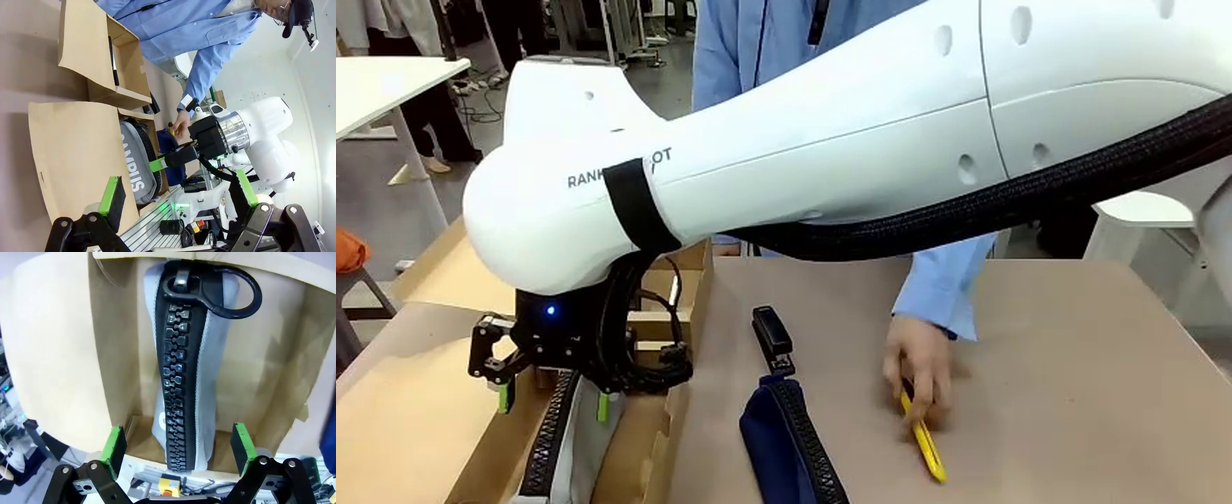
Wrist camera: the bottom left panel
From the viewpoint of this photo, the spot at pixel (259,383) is 224 mm away.
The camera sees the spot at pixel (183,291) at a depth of 102 mm.
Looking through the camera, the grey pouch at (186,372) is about 115 mm away.
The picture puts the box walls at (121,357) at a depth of 196 mm.
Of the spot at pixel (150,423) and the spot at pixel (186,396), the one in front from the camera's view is the spot at pixel (186,396).
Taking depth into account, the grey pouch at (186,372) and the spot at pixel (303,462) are 589 mm apart.
